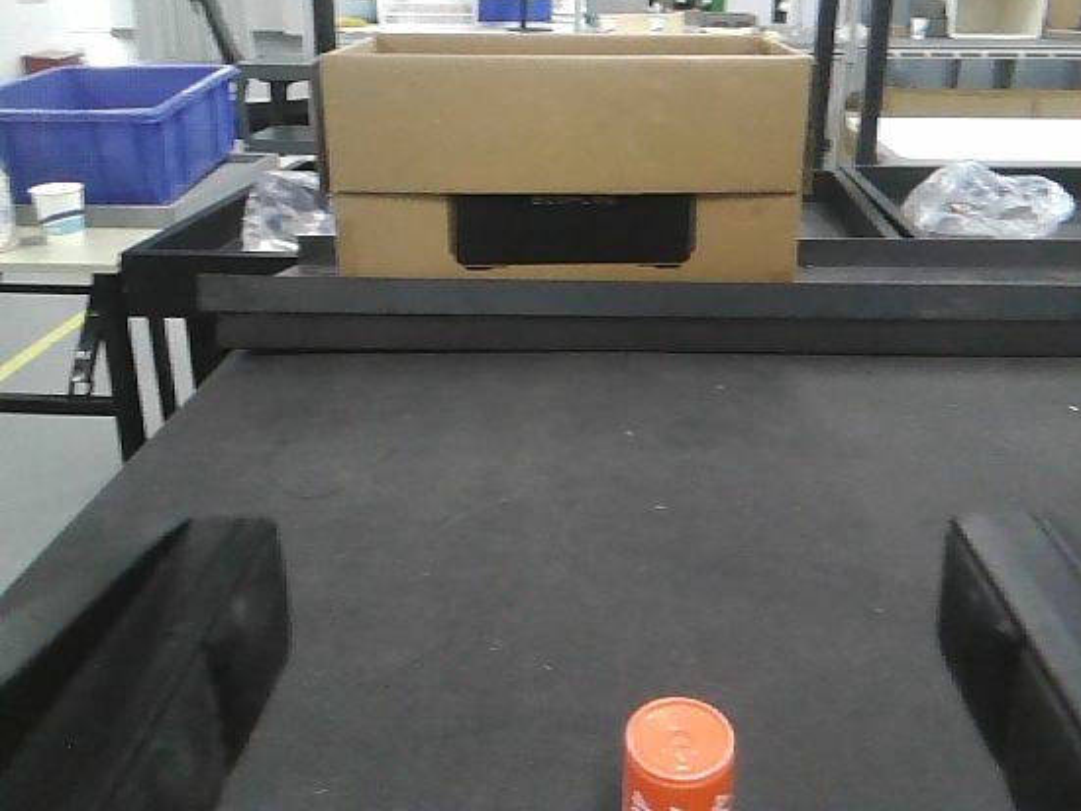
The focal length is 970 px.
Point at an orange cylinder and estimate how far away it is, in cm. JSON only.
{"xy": [681, 758], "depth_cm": 40.0}
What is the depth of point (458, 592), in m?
0.62
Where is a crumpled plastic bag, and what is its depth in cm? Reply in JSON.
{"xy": [995, 195], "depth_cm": 168.9}
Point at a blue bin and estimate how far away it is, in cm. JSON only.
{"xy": [118, 126], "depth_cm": 146.2}
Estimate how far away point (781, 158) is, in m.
0.94
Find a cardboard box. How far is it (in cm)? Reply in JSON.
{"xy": [566, 154], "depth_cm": 92.2}
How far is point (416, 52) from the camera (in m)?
1.13
